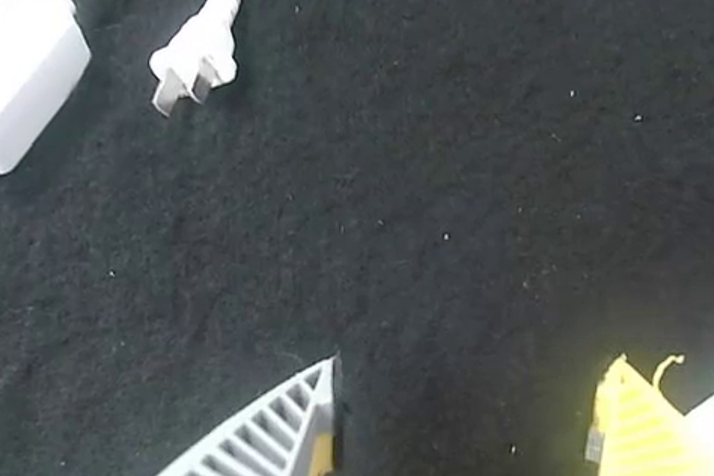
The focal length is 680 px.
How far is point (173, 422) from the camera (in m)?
0.170
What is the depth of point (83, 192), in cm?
19.6
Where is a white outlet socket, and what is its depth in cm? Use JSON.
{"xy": [5, 73], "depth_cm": 18.5}
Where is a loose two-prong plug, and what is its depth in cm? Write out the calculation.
Location: (189, 67)
Endpoints: (178, 30), (230, 80)
Size in the image = sqrt((230 - 178)^2 + (80 - 30)^2) = 72 px
True size: about 2.2 cm
Depth = focal length * true size / size in the image = 680 * 2.2 / 72 = 20.8 cm
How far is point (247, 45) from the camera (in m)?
0.225
